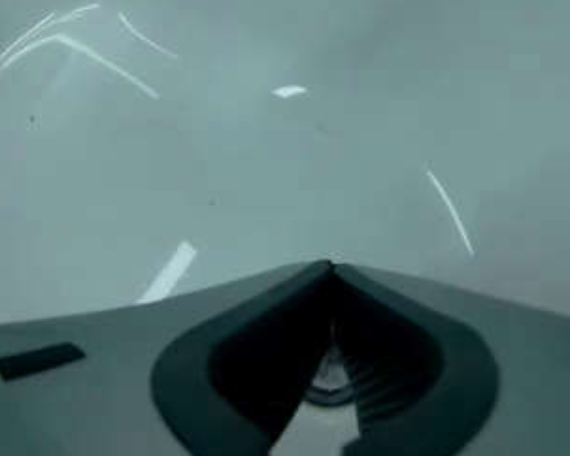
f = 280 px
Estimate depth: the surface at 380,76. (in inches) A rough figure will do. 7 inches
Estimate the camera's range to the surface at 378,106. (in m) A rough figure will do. 0.19 meters
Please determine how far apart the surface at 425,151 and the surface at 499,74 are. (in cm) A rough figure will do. 8 centimeters
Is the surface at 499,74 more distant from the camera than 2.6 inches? Yes
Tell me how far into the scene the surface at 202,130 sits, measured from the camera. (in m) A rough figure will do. 0.25 meters
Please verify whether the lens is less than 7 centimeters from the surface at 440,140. No
